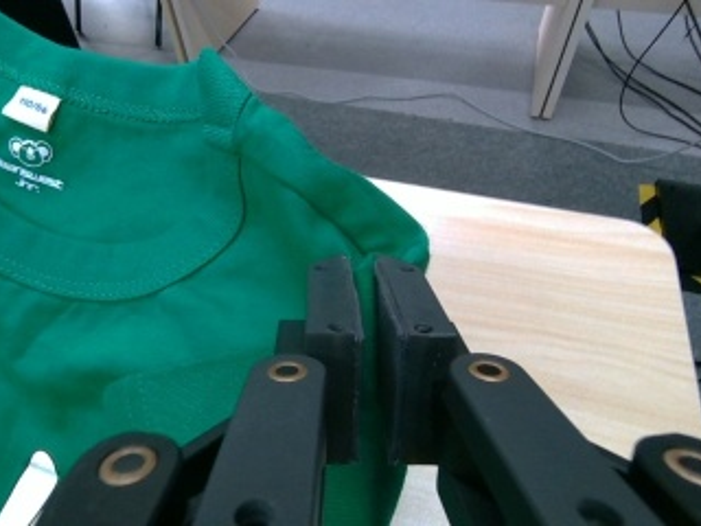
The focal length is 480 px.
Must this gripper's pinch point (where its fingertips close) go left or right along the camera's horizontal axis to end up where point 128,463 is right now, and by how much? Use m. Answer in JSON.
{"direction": "left", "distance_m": 0.026}

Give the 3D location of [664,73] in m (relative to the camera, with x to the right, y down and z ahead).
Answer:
(1.025, -0.622, 1.634)

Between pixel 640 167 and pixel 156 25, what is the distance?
1.802 meters

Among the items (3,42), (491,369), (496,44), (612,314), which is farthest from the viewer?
(496,44)

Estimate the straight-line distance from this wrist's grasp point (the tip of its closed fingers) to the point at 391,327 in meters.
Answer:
0.032

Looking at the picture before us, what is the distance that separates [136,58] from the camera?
176.0cm

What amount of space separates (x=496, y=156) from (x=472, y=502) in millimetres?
1447

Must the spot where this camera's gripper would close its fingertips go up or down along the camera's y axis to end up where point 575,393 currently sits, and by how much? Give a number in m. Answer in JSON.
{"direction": "down", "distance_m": 0.057}

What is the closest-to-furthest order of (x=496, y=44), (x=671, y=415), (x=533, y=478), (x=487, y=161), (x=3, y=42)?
1. (x=533, y=478)
2. (x=3, y=42)
3. (x=671, y=415)
4. (x=487, y=161)
5. (x=496, y=44)

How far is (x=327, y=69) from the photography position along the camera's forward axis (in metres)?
1.717

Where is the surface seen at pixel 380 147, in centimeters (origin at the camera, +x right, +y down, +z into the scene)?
(8.5, -34.5, 144.1)

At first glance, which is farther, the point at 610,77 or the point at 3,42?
the point at 610,77

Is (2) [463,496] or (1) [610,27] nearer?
(2) [463,496]

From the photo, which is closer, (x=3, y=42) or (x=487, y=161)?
(x=3, y=42)

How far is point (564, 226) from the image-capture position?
30.8 centimetres

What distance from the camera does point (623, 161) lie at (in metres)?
1.389

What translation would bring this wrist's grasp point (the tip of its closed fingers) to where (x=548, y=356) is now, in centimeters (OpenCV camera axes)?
(10.1, 4.1, 13.9)

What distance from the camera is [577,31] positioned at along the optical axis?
1.298 metres

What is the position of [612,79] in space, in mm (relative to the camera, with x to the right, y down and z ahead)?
(860, -605, 1634)

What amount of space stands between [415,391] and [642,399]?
0.210m

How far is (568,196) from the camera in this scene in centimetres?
131.1

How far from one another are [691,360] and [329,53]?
1.768 m

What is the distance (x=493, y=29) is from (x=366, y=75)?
0.580 metres

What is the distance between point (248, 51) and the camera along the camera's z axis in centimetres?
180.4

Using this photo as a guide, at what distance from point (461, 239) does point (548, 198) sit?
1.116m

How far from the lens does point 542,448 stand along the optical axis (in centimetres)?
5.6

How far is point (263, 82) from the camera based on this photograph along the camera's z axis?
1667 mm
